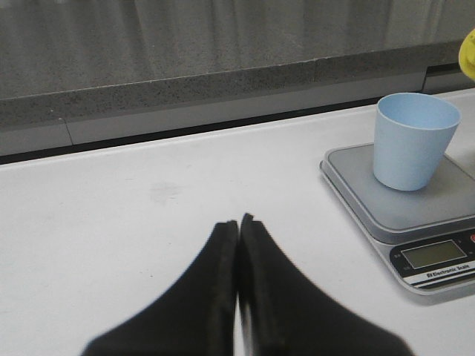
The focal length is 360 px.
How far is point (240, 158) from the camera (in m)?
0.515
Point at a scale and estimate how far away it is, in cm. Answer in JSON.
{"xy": [421, 230], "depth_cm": 34.9}
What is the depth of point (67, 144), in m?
0.543
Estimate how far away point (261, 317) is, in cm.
6.8
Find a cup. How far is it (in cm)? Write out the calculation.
Pixel: (408, 161)
Edge pixels: (410, 190), (420, 93)
Size in pixels = √((420 - 410)² + (190 - 93)²) = 98 px
Real size ≈ 10.2 cm
Distance = focal length × real size / size in pixels = 360 × 10.2 / 98 = 37.5 cm
